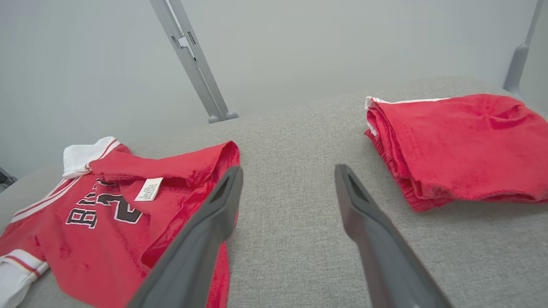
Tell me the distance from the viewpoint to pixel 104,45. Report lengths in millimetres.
Roughly 683 mm.
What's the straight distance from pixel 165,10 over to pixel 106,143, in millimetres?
Roughly 409 mm.
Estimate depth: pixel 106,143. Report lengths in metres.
Roughly 0.468 m.
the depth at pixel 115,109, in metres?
Roughly 0.813 m.
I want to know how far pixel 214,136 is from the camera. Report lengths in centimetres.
Roughly 41.3 cm.
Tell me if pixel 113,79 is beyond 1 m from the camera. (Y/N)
N.
